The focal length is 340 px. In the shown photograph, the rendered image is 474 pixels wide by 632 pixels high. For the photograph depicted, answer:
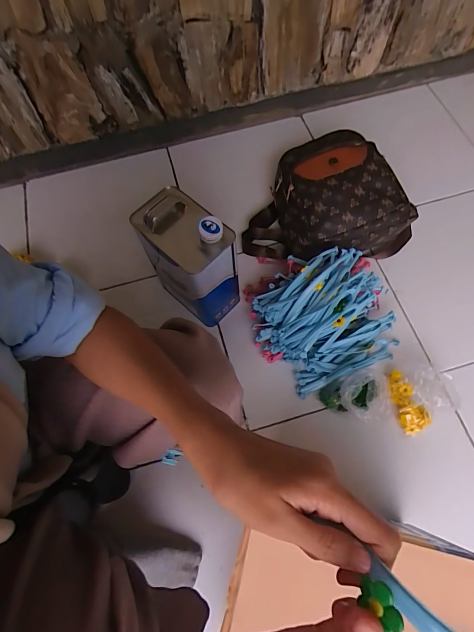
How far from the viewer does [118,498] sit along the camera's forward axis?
61.6cm

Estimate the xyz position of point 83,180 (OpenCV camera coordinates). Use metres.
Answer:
(-0.409, -0.361, 0.904)

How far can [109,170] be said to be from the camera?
89.4 cm

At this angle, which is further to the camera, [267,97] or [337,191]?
[267,97]

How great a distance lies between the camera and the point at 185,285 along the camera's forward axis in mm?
604

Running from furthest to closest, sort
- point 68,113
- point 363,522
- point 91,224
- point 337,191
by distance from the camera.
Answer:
point 91,224, point 68,113, point 337,191, point 363,522

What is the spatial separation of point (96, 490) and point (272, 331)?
42.7 cm

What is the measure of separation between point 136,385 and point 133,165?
800mm

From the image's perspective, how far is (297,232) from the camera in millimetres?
724

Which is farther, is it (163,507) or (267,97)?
(267,97)

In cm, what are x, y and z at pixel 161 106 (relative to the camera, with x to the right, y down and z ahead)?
(-18.3, -50.7, 82.0)

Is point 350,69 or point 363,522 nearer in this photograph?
point 363,522

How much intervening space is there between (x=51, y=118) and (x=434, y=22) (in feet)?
3.128

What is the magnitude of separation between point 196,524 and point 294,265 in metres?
0.527

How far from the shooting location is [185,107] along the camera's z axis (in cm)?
84.5

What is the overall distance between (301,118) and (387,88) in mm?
263

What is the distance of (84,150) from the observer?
852 millimetres

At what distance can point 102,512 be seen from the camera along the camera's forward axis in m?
0.600

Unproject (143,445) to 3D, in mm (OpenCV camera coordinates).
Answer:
(-94, 130, 342)

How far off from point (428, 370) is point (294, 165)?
0.499 meters

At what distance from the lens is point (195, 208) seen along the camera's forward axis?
0.581 metres

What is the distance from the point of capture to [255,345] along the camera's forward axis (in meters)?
0.717

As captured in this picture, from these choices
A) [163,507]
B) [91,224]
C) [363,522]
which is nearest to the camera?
[363,522]
